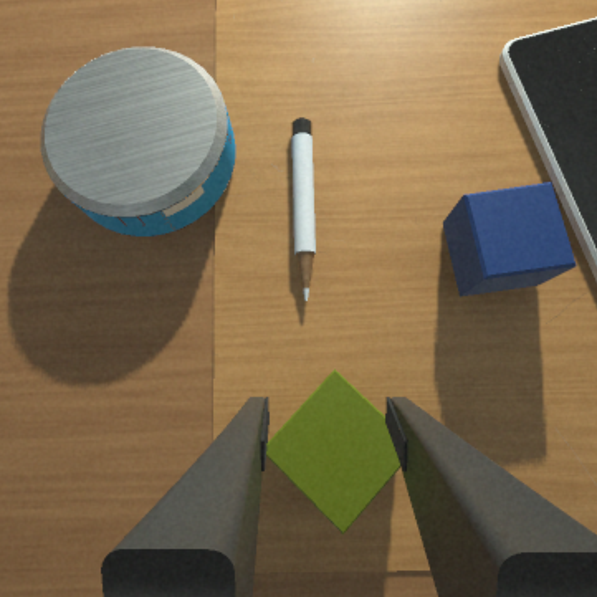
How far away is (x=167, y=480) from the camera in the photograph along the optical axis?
22.2 centimetres

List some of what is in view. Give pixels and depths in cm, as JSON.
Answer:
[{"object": "can", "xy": [139, 141], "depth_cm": 21.5}, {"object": "block", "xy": [506, 238], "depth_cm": 20.2}, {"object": "pen", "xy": [303, 199], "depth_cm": 23.5}]

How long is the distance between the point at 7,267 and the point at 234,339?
0.118m

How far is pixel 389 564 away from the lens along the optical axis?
0.214 m

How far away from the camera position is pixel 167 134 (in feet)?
0.705

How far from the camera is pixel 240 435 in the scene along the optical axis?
120mm

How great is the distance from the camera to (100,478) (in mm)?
223

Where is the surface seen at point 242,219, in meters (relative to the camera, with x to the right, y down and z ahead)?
(-0.028, -0.039, 0.244)

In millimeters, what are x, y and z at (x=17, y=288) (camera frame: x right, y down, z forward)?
(-136, -5, 240)

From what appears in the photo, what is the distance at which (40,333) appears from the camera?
0.236 meters

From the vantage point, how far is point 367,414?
0.187 m

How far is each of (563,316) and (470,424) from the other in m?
0.064

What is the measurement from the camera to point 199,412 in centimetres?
22.8
